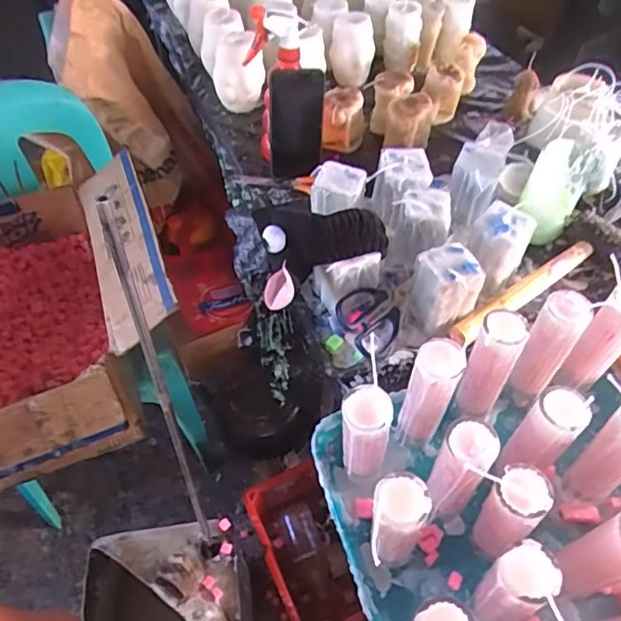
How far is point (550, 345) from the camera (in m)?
0.556
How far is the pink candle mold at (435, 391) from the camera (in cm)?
56.2
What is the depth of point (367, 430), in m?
0.512
